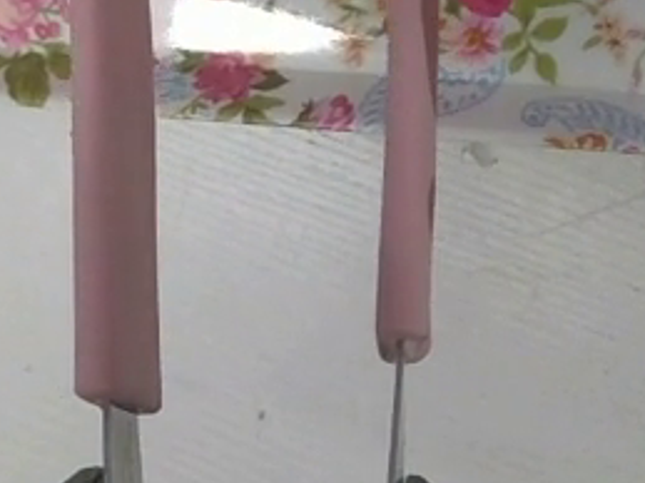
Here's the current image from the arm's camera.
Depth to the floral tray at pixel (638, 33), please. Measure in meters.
0.250 m

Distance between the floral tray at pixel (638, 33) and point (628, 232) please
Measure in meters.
0.049 m

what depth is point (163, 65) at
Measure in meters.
0.273 m

